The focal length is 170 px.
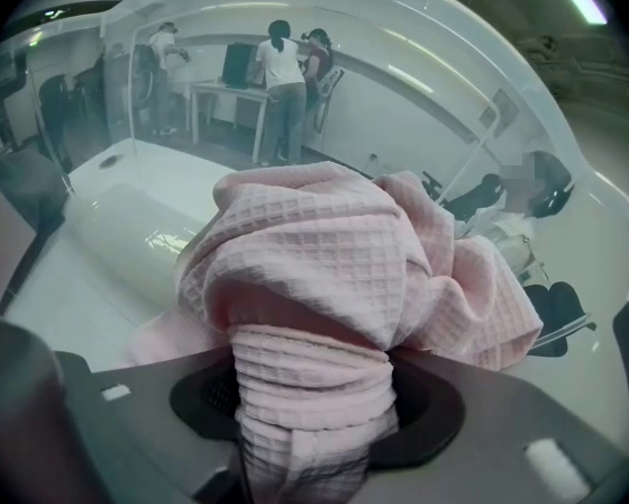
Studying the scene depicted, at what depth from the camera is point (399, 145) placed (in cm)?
203.5

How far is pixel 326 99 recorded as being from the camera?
1.842 meters

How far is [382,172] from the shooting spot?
2.387m

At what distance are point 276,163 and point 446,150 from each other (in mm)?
2345

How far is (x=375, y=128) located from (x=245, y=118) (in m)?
1.989

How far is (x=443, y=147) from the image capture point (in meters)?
1.827

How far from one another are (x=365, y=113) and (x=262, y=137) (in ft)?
4.568

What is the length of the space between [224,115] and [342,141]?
2.007 meters

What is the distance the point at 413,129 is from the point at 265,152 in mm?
1973

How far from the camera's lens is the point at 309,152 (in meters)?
2.398

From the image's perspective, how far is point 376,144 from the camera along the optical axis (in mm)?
2123

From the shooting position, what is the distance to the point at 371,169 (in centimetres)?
240.5

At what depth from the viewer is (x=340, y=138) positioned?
220.7 cm

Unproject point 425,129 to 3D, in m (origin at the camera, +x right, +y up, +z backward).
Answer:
(1.471, 1.645, -1.763)

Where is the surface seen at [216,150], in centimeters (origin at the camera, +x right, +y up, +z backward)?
(-130.3, 136.2, -189.7)

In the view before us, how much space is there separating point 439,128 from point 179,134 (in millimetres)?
3687

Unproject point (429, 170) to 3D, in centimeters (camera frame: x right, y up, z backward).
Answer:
(170.7, 122.6, -211.7)

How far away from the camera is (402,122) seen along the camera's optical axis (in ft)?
5.897
